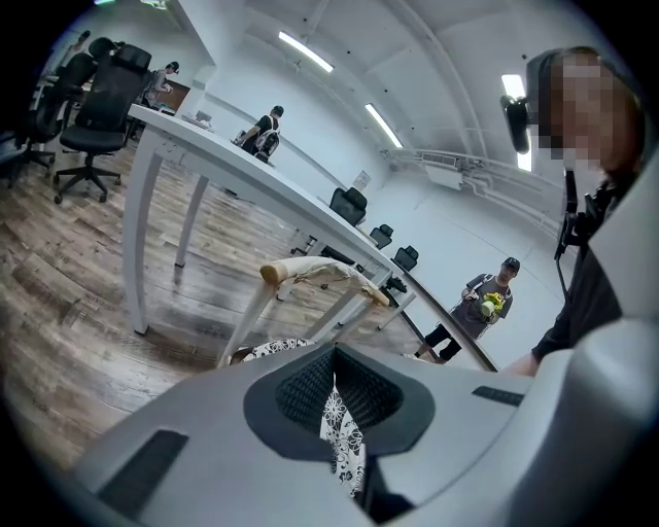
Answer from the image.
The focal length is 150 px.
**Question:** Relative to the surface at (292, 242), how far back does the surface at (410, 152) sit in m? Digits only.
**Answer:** 1.05

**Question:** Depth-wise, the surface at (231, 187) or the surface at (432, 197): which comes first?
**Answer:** surface at (231, 187)

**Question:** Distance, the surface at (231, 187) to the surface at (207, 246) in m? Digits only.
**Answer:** 1.09

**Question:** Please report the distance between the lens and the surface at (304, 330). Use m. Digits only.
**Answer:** 1.08

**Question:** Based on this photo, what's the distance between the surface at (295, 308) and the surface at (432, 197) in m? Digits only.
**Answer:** 4.03

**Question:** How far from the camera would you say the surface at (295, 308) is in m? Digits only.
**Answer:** 1.21

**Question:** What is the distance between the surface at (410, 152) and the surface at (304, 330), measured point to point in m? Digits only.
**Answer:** 4.70

